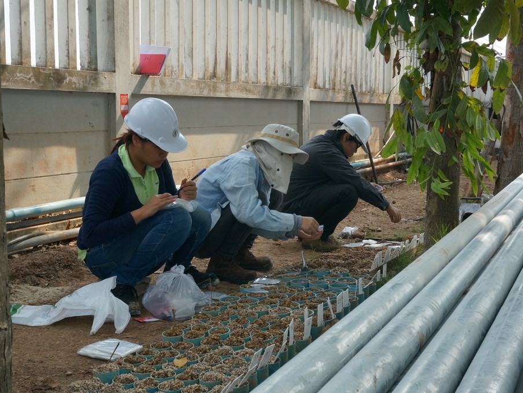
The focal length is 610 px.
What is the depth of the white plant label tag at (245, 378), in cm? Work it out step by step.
Opposite edges: (236, 387), (254, 370)
Actual span ≈ 7.5 cm
Span in pixels = √((254 - 236)² + (387 - 370)²) = 25 px
Distance = focal length × actual span / span in pixels = 610 × 7.5 / 25 = 183.0 cm
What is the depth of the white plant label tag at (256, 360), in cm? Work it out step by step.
Opposite edges: (263, 348), (248, 370)
Actual span ≈ 8.1 cm
Span in pixels = √((263 - 248)² + (370 - 348)²) = 27 px
Distance = focal length × actual span / span in pixels = 610 × 8.1 / 27 = 183.0 cm
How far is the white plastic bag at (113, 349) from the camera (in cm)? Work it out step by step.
Opposite edges: (80, 355), (136, 343)
Actual span ≈ 23.7 cm
Span in pixels = √((136 - 80)² + (355 - 343)²) = 57 px
Distance = focal length × actual span / span in pixels = 610 × 23.7 / 57 = 253.6 cm
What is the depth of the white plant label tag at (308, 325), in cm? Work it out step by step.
Opposite edges: (306, 307), (305, 340)
Actual span ≈ 12.6 cm
Span in pixels = √((306 - 305)² + (340 - 307)²) = 33 px
Distance = focal length × actual span / span in pixels = 610 × 12.6 / 33 = 232.9 cm
